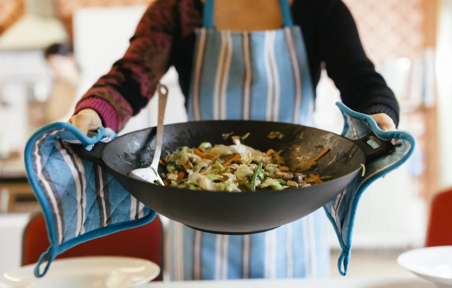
What is the depth value of the metal spatula? Reply in plain English.

About 30.9 in.

What's the depth to the green vegetable piece at <255, 176>? Reply in plain English.

It's about 27.5 in away.

